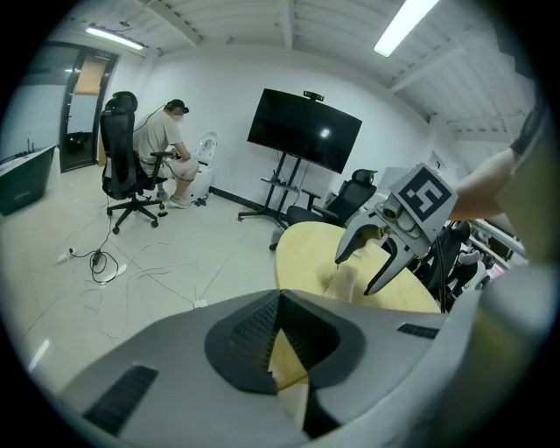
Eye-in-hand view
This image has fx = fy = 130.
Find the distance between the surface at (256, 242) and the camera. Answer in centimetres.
roughly 186.1 centimetres
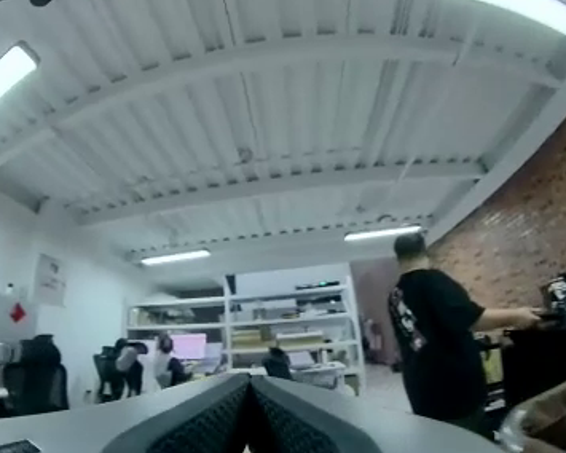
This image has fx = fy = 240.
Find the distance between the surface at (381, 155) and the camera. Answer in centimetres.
roughly 339.5 centimetres
